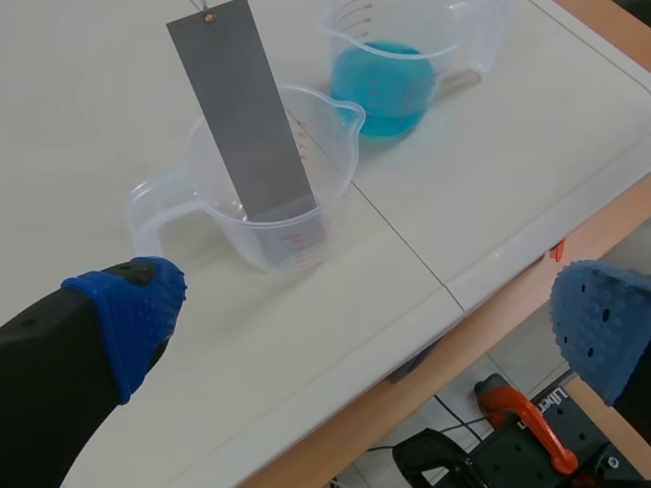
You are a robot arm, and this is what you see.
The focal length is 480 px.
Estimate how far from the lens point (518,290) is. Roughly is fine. 56 centimeters
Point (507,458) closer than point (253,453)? Nope
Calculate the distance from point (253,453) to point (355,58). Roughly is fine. 25 centimeters
